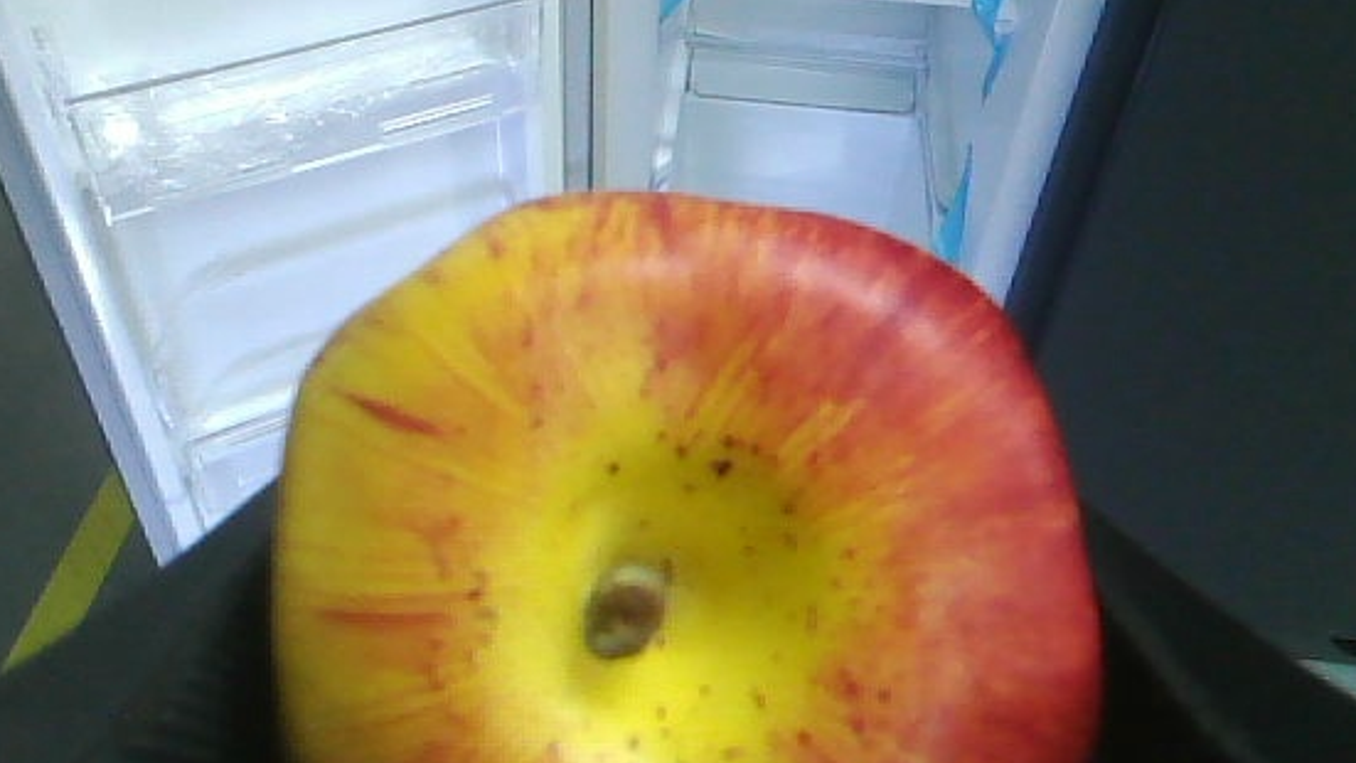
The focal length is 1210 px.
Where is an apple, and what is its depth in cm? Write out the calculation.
Position in the image: (682, 567)
Opposite edges: (276, 536), (1081, 536)
Size in pixels = 1081 − 276 = 805 px
Actual size ≈ 6.1 cm
Depth = focal length × actual size ÷ size in pixels = 1210 × 6.1 ÷ 805 = 9.2 cm
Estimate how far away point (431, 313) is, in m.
0.096
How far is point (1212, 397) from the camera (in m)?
1.025
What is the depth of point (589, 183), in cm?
94.4
